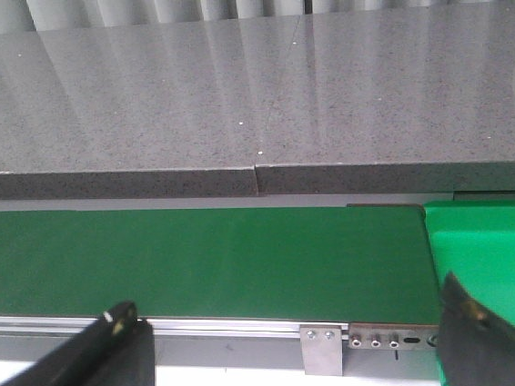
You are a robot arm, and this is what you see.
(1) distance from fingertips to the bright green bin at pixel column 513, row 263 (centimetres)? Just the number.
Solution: 43.8
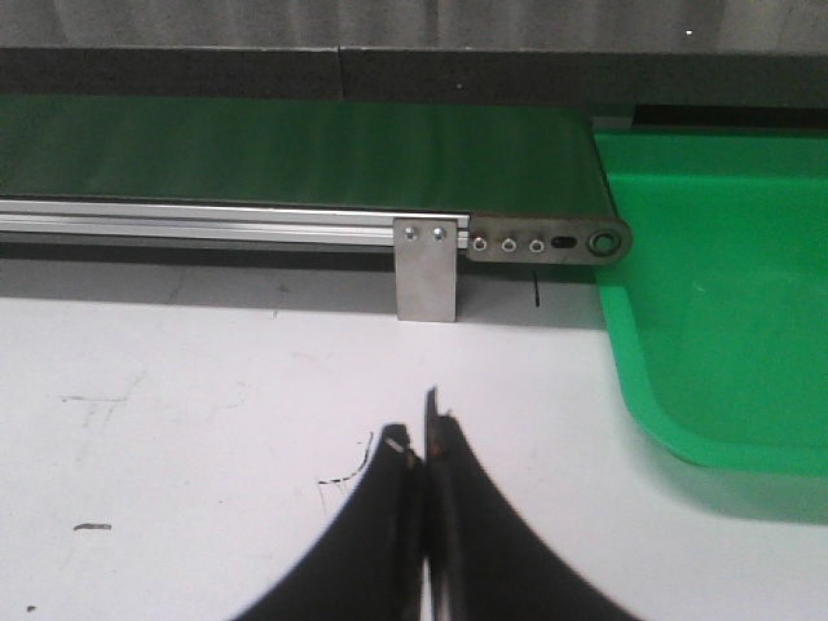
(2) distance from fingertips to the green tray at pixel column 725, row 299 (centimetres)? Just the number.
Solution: 31.6
